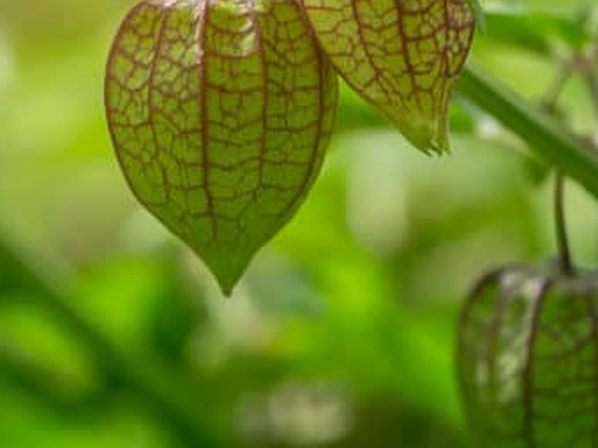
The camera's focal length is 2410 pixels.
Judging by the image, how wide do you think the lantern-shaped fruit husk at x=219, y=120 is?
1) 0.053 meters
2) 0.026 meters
2
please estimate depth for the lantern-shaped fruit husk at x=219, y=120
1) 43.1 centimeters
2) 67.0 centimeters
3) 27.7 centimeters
3
